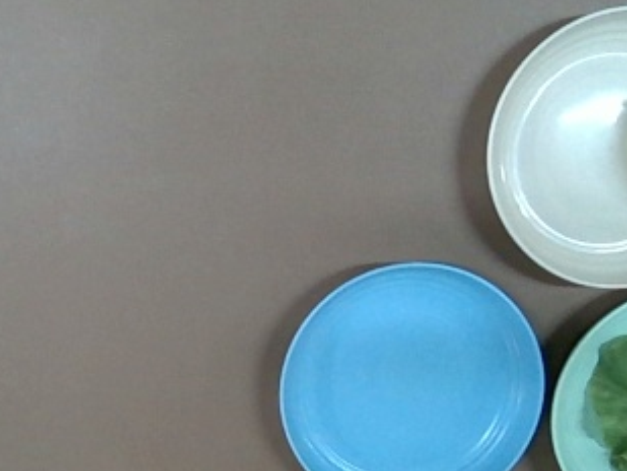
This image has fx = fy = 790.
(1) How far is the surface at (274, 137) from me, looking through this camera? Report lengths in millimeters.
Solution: 590 millimeters.
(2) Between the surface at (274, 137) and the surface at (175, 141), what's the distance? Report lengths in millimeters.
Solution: 73 millimeters.
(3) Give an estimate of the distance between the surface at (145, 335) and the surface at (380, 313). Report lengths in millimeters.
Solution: 180 millimeters.
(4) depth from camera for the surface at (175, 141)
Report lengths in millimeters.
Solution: 580 millimeters.
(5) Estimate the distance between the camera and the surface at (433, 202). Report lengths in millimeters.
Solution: 611 millimeters.
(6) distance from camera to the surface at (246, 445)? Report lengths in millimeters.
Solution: 613 millimeters.
